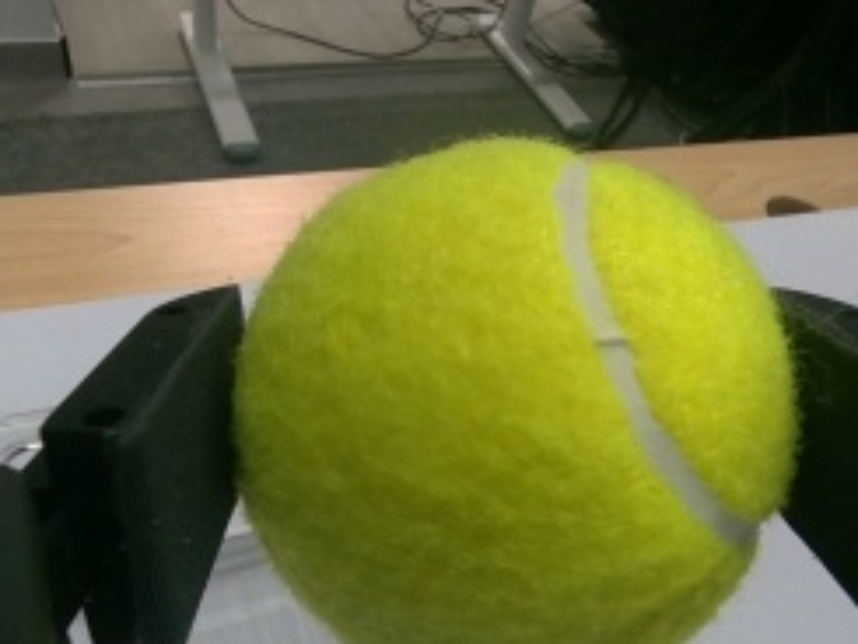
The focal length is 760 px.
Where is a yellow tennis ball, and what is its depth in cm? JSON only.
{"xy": [516, 414], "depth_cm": 6.1}
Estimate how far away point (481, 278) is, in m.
0.063
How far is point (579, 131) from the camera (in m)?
1.816
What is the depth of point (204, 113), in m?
1.599
